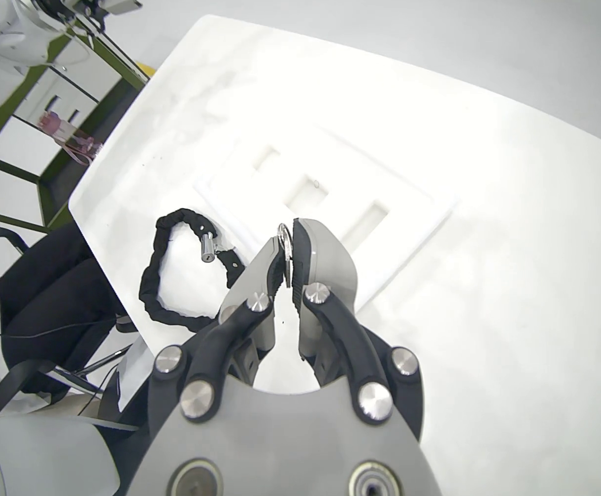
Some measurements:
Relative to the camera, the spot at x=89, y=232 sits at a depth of 19.8 inches.
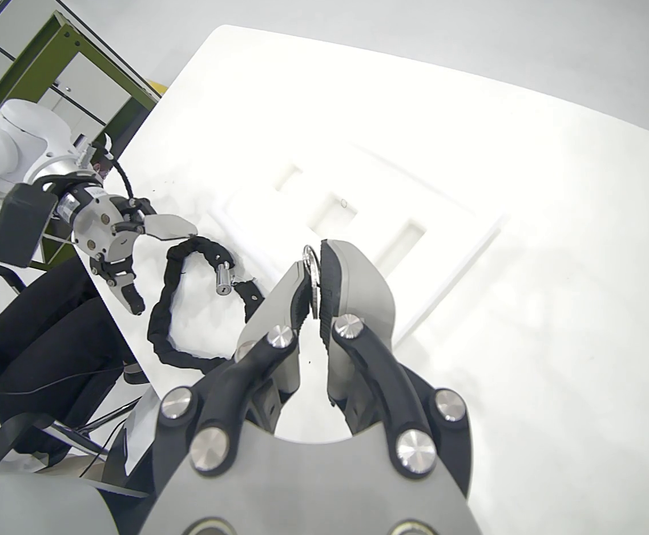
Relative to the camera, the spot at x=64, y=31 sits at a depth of 22.7 inches.
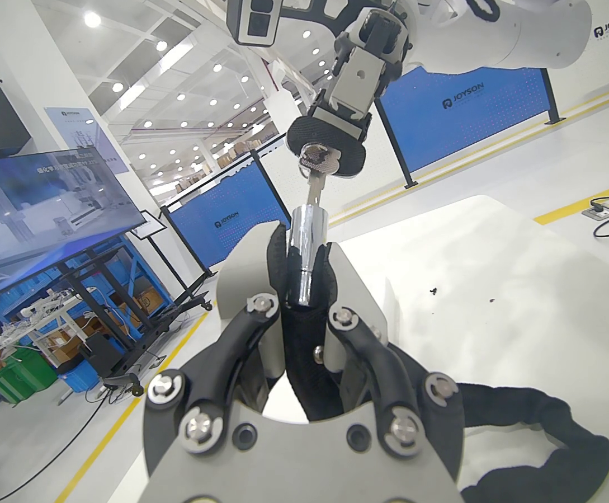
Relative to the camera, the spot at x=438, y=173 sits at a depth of 108.1 inches.
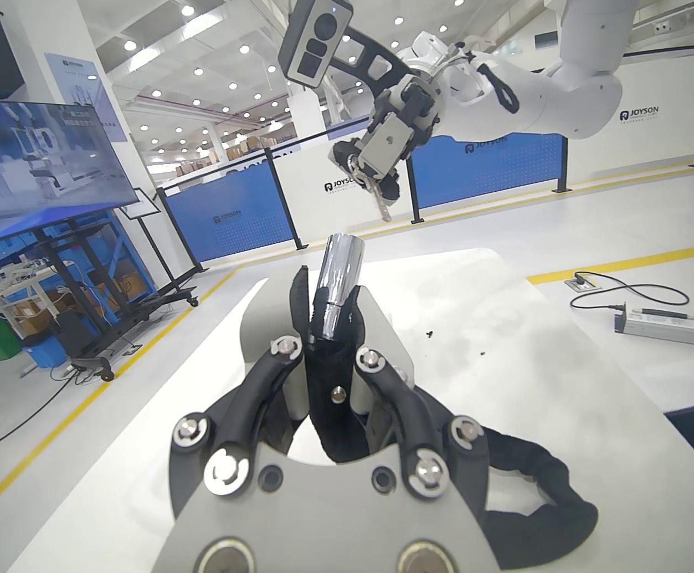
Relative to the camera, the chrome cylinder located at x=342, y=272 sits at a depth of 5.0 inches.
